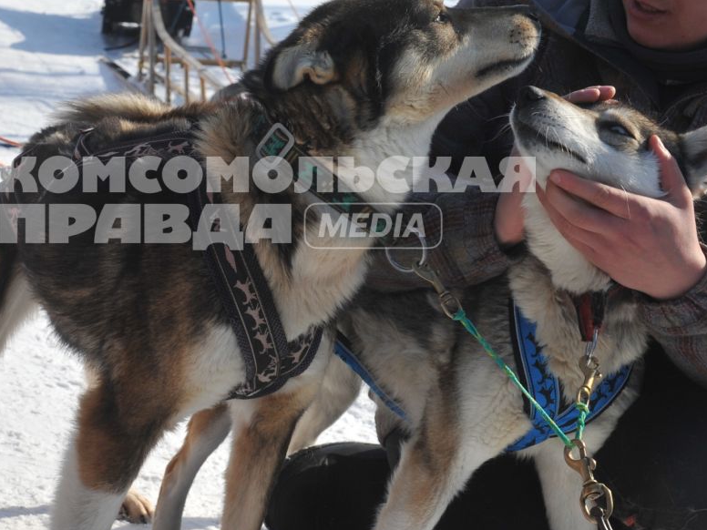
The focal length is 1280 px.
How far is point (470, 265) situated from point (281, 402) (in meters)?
0.41

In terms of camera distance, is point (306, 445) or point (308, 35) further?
point (306, 445)

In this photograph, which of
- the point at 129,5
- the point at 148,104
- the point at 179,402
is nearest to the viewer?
the point at 179,402

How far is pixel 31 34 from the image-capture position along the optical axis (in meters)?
8.49

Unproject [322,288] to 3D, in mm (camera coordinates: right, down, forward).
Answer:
(-53, 39, 2178)

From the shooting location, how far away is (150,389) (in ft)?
7.01

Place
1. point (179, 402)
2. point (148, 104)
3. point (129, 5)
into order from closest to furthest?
point (179, 402)
point (148, 104)
point (129, 5)

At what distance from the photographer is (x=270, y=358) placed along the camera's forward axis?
83.7 inches

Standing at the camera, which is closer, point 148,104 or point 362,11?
point 362,11

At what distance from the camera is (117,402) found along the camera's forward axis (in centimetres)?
216

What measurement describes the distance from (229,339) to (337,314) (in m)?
0.23

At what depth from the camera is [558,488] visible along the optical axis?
93.4 inches

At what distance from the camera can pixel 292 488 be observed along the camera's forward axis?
2.81m

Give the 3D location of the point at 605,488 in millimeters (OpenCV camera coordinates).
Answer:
(395, 354, 2137)

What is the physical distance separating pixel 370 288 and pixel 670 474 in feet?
1.98

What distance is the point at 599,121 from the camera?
83.3 inches

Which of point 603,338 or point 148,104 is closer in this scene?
point 603,338

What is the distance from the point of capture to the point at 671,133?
2238 mm

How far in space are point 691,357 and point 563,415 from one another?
235 mm

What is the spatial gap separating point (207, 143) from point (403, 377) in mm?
547

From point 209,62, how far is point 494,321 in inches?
198

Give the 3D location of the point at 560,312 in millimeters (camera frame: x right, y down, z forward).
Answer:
(347, 80, 2255)

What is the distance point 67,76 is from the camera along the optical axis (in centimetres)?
750
